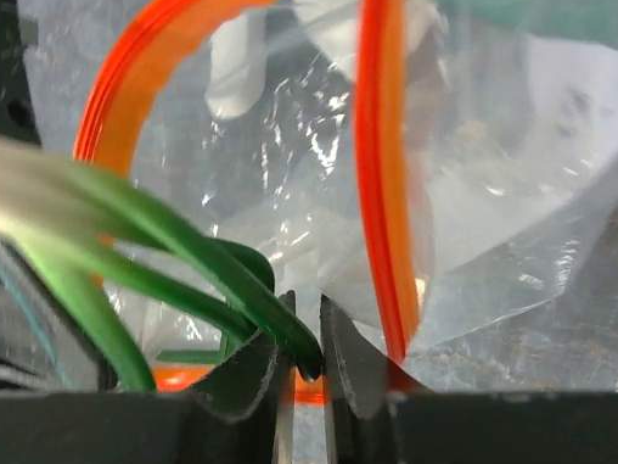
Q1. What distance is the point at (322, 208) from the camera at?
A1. 29.5 centimeters.

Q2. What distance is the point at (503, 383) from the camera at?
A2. 24.4 centimeters.

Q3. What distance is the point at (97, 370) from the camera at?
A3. 10.8 centimeters.

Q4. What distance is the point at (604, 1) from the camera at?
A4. 19.7 centimeters.

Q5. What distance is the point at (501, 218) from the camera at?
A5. 23.2 centimeters.

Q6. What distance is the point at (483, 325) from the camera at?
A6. 24.6 centimeters.

